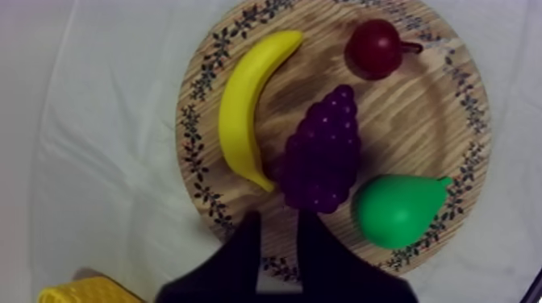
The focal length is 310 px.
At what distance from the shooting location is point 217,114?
317 millimetres

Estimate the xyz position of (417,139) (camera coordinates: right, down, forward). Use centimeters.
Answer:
(14.3, -1.4, 28.1)

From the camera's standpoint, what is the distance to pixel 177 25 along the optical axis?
0.321 metres

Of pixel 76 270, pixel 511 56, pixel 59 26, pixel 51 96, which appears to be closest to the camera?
pixel 511 56

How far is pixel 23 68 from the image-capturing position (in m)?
0.338

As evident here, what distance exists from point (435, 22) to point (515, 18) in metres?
0.109

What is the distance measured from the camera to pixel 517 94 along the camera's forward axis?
248mm

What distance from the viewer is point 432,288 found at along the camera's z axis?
29.6cm

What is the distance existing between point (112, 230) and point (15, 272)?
1.065 ft

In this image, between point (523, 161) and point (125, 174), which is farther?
point (125, 174)

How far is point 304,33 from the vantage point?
28.9 cm

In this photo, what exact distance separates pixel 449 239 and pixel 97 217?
1.446 ft

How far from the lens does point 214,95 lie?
314mm

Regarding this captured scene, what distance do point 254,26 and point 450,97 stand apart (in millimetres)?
205

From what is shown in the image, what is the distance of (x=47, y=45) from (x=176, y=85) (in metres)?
0.238

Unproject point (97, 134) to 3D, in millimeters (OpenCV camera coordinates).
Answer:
(-228, -26, 365)

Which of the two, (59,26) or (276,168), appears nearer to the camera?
(276,168)

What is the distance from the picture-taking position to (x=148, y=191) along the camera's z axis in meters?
0.358

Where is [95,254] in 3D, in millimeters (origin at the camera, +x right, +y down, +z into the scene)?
(-263, 151, 397)

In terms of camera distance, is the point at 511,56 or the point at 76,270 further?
the point at 76,270

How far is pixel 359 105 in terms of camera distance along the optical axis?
11.44 inches

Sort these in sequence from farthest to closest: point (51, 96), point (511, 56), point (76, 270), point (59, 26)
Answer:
point (76, 270), point (51, 96), point (59, 26), point (511, 56)

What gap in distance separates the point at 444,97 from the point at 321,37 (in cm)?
13.5
